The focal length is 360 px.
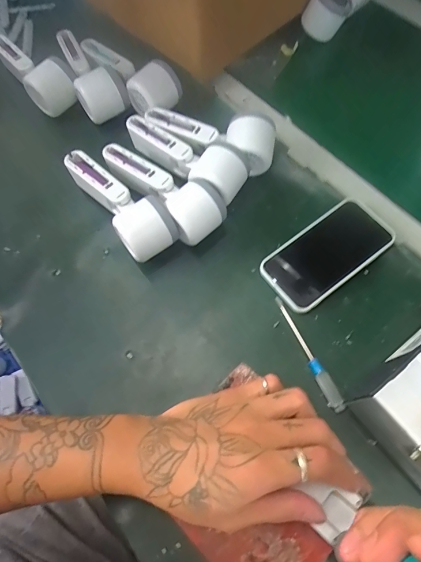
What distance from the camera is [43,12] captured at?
2.039ft

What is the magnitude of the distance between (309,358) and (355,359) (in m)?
0.047

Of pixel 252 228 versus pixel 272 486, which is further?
pixel 252 228

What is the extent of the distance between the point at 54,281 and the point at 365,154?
2.746ft

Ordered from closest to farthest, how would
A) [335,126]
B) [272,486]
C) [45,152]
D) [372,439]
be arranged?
[272,486], [372,439], [45,152], [335,126]

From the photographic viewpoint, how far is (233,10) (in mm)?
488

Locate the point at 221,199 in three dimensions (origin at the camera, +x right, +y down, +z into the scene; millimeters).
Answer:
(13, -91, 404)

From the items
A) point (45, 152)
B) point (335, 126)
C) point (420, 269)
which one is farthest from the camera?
point (335, 126)

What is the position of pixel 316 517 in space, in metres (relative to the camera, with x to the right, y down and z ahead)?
(0.073, 0.164, 0.251)

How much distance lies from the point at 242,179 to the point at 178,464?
30.4cm

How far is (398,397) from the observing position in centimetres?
28.0

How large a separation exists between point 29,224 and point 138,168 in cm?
54.6

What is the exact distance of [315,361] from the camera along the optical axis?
36.0 centimetres

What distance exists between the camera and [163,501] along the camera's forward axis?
0.251 metres

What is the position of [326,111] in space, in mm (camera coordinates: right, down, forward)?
(230, -338, 721)

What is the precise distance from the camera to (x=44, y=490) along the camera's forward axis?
10.25 inches

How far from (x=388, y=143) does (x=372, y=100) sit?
7.19 inches

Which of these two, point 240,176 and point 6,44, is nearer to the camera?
point 240,176

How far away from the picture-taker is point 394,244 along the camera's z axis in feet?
1.334

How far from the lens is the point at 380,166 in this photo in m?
0.978

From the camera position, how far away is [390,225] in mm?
414

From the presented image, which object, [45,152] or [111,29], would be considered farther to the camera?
[45,152]

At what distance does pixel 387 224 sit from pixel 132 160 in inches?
11.95
